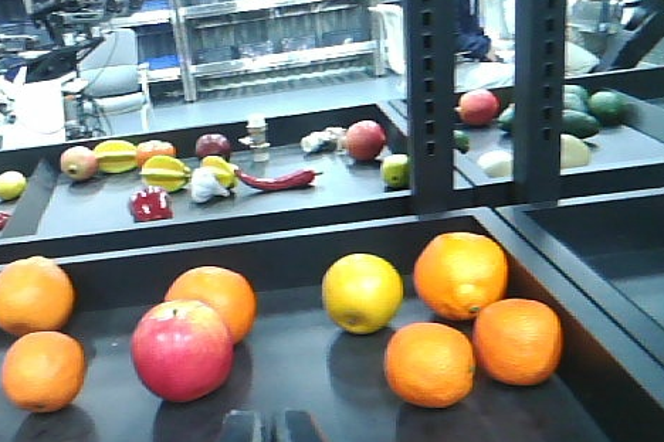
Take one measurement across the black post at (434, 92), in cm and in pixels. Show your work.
Actual span ≈ 5.3 cm
Edges: (407, 92), (453, 92)
Apparent span = 453 - 407 = 46 px
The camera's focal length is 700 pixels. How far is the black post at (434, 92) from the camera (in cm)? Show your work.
Distance from the camera = focal length * actual span / apparent span = 700 * 5.3 / 46 = 80.7 cm
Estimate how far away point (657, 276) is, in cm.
78.6
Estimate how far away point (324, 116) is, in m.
1.589
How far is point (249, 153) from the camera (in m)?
1.594
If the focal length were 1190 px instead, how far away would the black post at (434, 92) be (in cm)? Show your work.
Distance from the camera = focal length * actual span / apparent span = 1190 * 5.3 / 46 = 137.1 cm
